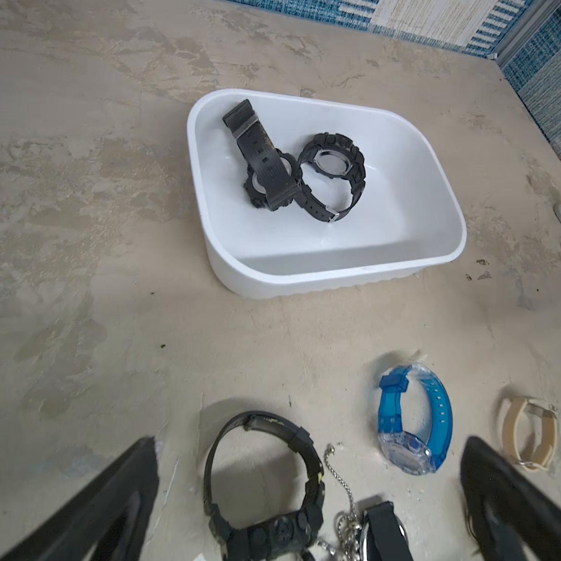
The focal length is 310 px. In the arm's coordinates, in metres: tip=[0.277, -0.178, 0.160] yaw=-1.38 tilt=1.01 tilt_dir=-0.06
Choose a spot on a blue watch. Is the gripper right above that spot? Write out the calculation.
Blue watch: pixel (418, 456)
Where the gripper would land: (233, 450)
Error right in the picture ≈ 0.125 m
Error up in the picture ≈ -0.005 m
Picture right, in the arm's axes = (cos(yaw), sin(yaw)) = (cos(-1.38), sin(-1.38)) = (0.190, -0.982)
Picture up, in the arm's axes = (-sin(yaw), cos(yaw)) = (0.982, 0.190)
Move = error right × picture right + error up × picture up = 0.125 × (0.190, -0.982) + (-0.005) × (0.982, 0.190) = (0.019, -0.124) m
Target = tip + move = (0.277, -0.178) + (0.019, -0.124) = (0.296, -0.302) m
Distance to move = √(0.019² + (-0.124)²) = 0.125 m
Lined up (within 0.02 m)? 0.125 ≥ 0.02, so no
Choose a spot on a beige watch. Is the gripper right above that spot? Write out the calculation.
Beige watch: pixel (536, 462)
Where the gripper would land: (233, 450)
Error right in the picture ≈ 0.274 m
Error up in the picture ≈ -0.011 m
Picture right, in the arm's axes = (cos(yaw), sin(yaw)) = (cos(-1.38), sin(-1.38)) = (0.190, -0.982)
Picture up, in the arm's axes = (-sin(yaw), cos(yaw)) = (0.982, 0.190)
Move = error right × picture right + error up × picture up = 0.274 × (0.190, -0.982) + (-0.011) × (0.982, 0.190) = (0.041, -0.271) m
Target = tip + move = (0.277, -0.178) + (0.041, -0.271) = (0.318, -0.449) m
Distance to move = √(0.041² + (-0.271)²) = 0.274 m
Lined up (within 0.02 m)? 0.274 ≥ 0.02, so no
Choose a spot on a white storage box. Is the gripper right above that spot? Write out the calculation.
White storage box: pixel (275, 254)
Where the gripper would land: (233, 450)
Error right in the picture ≈ 0.019 m
Error up in the picture ≈ 0.145 m
Picture right, in the arm's axes = (cos(yaw), sin(yaw)) = (cos(-1.38), sin(-1.38)) = (0.190, -0.982)
Picture up, in the arm's axes = (-sin(yaw), cos(yaw)) = (0.982, 0.190)
Move = error right × picture right + error up × picture up = 0.019 × (0.190, -0.982) + 0.145 × (0.982, 0.190) = (0.146, 0.009) m
Target = tip + move = (0.277, -0.178) + (0.146, 0.009) = (0.423, -0.169) m
Distance to move = √(0.146² + 0.009²) = 0.146 m
Lined up (within 0.02 m)? 0.146 ≥ 0.02, so no
